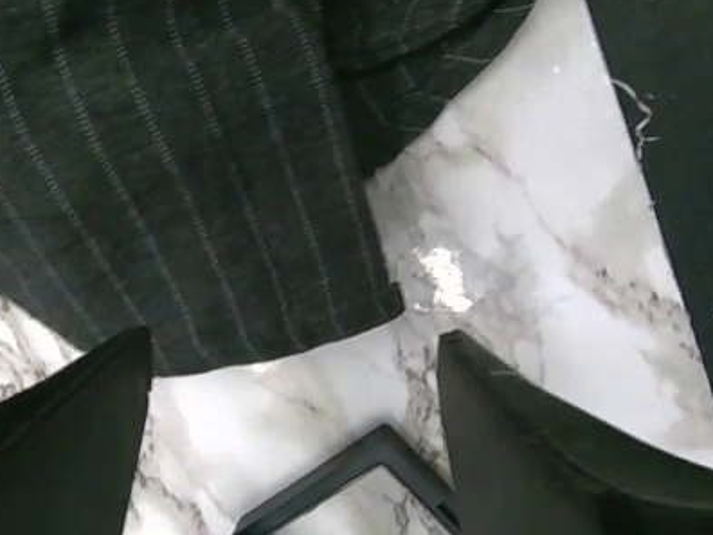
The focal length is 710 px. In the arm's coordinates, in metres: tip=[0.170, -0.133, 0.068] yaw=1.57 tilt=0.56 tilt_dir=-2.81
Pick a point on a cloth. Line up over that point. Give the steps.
Cloth: at (85, 67)
Where the gripper would land: (319, 297)
Gap right in the picture ≈ -0.039 m
Gap up in the picture ≈ 0.057 m
Picture right, in the arm's axes = (cos(yaw), sin(yaw)) = (cos(1.57), sin(1.57)) = (0.001, 1.000)
Picture up, in the arm's axes = (-sin(yaw), cos(yaw)) = (-1.000, 0.001)
Move = gap right * picture right + gap up * picture up = -0.039 * (0.001, 1.000) + 0.057 * (-1.000, 0.001) = (-0.057, -0.039) m
Goal = tip + move = (0.170, -0.133) + (-0.057, -0.039) = (0.113, -0.172) m
Length of the move = sqrt((-0.057)^2 + (-0.039)^2) = 0.069 m
Lined up before the move (within 0.02 m)? 0.069 >= 0.02, so no
